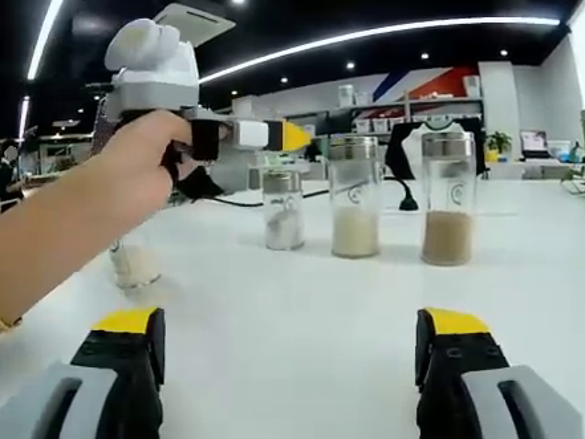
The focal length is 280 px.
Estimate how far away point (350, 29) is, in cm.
379.7
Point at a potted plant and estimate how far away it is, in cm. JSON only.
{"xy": [498, 141], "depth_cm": 234.1}
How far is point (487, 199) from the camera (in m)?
0.507
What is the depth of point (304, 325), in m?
0.162
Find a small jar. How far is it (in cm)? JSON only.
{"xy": [353, 154], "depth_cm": 26.1}
